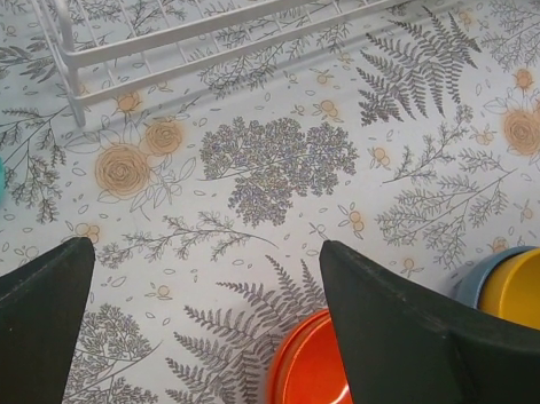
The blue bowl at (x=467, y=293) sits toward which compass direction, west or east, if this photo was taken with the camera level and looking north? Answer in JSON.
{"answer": "east"}
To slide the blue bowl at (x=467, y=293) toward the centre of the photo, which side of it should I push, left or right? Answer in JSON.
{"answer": "right"}
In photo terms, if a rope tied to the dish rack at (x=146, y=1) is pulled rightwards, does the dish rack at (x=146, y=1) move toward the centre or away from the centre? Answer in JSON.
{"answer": "toward the centre"}
